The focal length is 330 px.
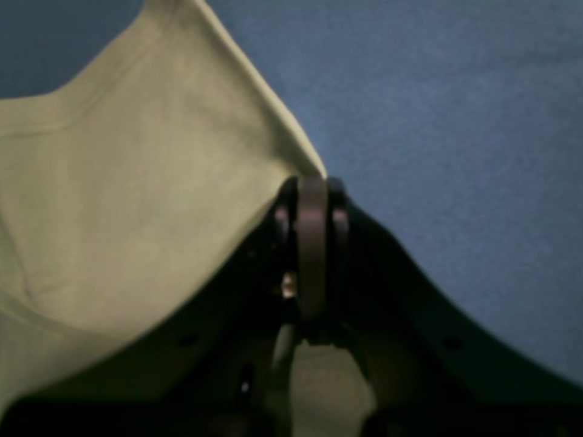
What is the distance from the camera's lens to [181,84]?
0.504 feet

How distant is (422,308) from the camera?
0.06 meters

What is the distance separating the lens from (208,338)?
58mm

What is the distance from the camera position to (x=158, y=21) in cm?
16.6

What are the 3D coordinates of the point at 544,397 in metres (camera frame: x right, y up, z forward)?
(0.035, -0.025, 0.043)

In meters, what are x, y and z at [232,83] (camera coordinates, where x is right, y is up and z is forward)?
(-0.025, 0.059, 0.149)

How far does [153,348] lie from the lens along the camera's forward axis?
57 millimetres

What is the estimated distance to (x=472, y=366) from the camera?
4.9 cm

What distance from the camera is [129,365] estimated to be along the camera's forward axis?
54mm

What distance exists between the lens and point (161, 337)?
60 mm

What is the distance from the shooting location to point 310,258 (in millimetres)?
90

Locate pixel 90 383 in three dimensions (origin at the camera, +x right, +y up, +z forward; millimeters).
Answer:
(-29, -24, 51)
